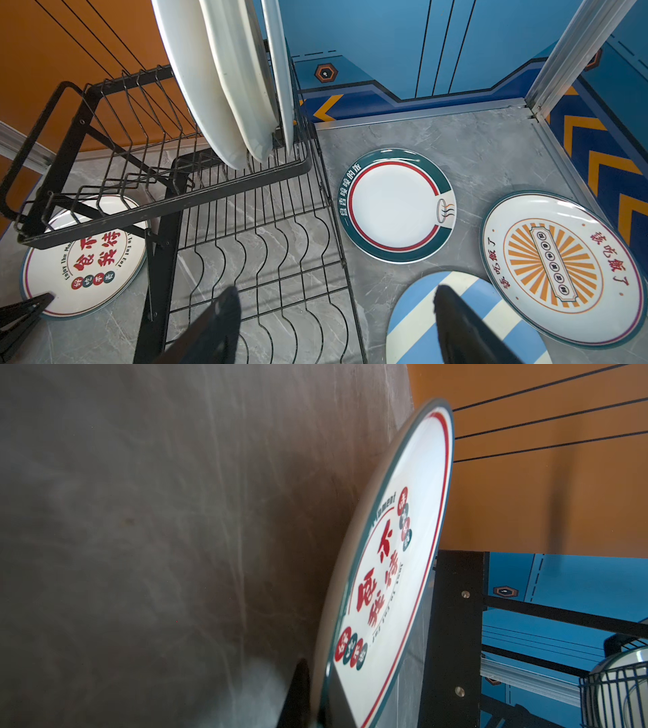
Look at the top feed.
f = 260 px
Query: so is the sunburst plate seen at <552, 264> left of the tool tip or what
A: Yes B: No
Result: B
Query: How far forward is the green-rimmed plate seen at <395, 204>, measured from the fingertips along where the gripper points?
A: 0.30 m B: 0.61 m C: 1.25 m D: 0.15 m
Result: A
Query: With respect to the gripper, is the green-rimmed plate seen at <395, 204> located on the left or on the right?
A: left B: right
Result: B
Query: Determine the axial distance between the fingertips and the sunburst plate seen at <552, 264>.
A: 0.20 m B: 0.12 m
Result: A
